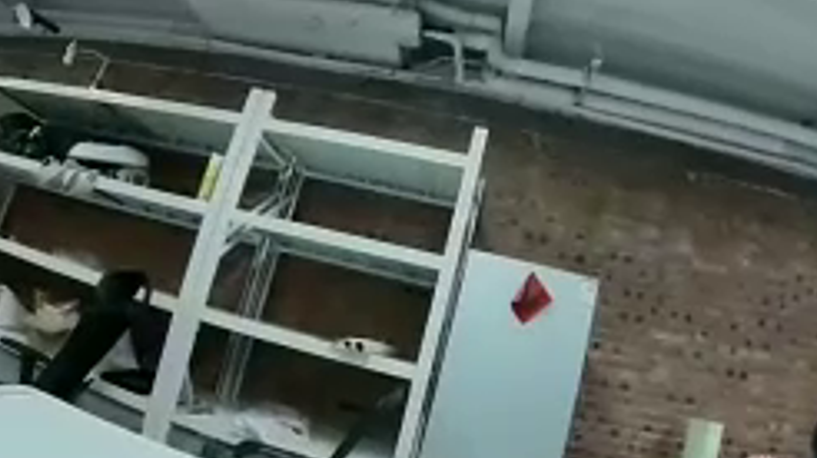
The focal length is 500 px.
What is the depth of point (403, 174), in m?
2.328
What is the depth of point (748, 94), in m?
2.569
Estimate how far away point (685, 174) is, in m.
2.587
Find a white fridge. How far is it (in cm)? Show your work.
Location: (519, 326)
Endpoints: (444, 361), (576, 392)
Size in the image = sqrt((576 - 444)^2 + (392 - 361)^2) = 136 px
Real size: about 51.1 cm
Depth = focal length * real size / size in the image = 500 * 51.1 / 136 = 187.9 cm
